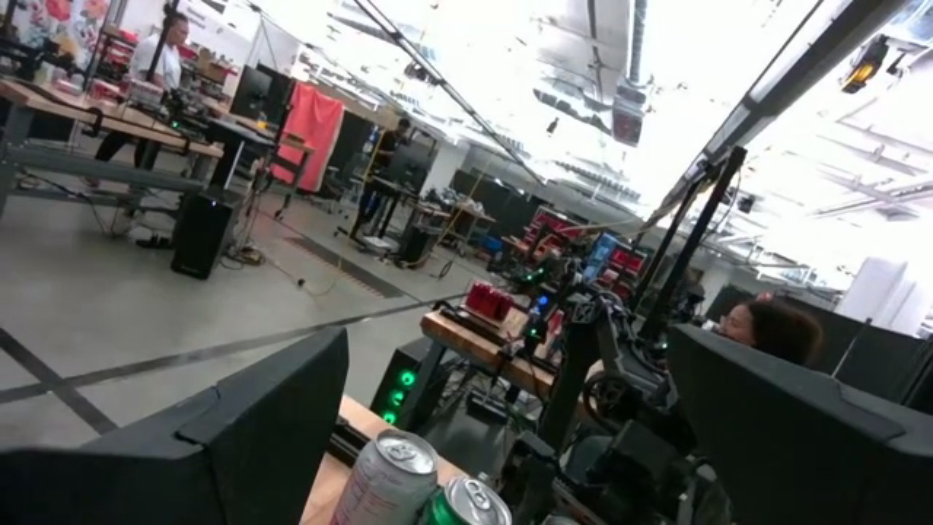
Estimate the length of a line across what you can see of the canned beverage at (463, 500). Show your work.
Actual span: about 5.6 cm
Edge pixels: (430, 500), (502, 500)
Span in the image = 502 - 430 = 72 px
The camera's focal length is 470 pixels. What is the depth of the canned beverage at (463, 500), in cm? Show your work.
Distance = focal length * actual span / span in the image = 470 * 5.6 / 72 = 36.6 cm
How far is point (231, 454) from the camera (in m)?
0.063
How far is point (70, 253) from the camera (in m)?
2.946
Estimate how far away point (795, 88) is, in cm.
207.8
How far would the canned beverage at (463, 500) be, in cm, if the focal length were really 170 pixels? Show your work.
Distance = focal length * actual span / span in the image = 170 * 5.6 / 72 = 13.2 cm
